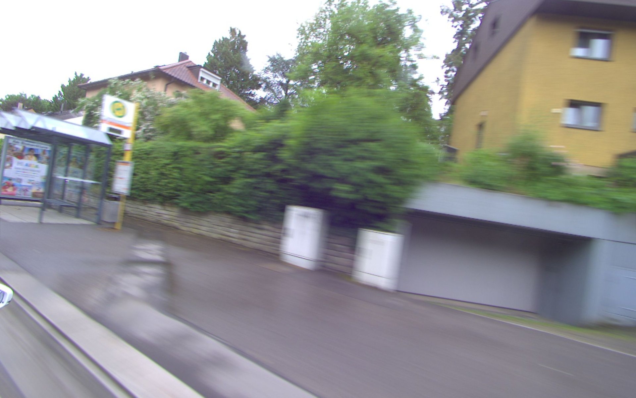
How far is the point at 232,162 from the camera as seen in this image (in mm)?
8947

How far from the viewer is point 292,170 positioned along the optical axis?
8038mm

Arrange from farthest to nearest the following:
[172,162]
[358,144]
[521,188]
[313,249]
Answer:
1. [172,162]
2. [521,188]
3. [313,249]
4. [358,144]

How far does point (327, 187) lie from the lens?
7.02m

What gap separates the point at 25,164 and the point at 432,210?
1364cm

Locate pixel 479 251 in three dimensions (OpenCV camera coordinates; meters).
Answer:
(4.67, 1.23, 9.54)

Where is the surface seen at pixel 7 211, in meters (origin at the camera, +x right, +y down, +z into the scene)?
(-9.53, 0.12, 9.97)

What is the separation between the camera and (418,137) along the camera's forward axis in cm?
617

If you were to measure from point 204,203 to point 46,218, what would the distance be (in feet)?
15.4

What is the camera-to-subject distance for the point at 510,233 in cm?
953

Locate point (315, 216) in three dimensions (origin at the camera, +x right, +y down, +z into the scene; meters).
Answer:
(-0.09, 0.18, 7.19)

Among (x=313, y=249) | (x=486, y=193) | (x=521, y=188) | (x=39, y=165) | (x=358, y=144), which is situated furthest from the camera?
(x=39, y=165)

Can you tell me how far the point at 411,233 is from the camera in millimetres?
9555

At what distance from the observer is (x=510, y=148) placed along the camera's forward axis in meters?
9.12

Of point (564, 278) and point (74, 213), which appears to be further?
point (74, 213)

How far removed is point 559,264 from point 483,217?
3.15 metres

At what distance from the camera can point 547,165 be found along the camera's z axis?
8581 millimetres

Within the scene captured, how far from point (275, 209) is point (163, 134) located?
27.8ft

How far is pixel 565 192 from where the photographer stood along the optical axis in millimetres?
8245

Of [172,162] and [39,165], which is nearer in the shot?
[172,162]

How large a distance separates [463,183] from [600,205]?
317 centimetres

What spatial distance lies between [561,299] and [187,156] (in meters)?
11.6

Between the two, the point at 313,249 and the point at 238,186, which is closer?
the point at 313,249
